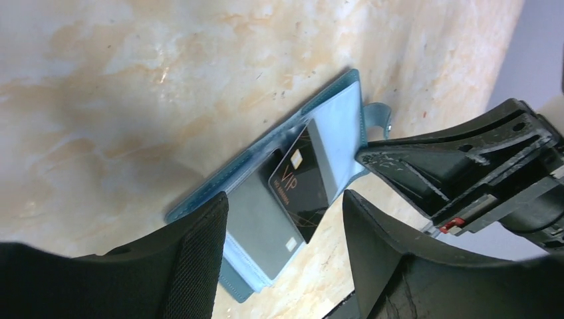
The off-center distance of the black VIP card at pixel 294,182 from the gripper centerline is 0.5 cm right.
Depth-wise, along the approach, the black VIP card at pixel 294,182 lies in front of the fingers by 2.6 cm.
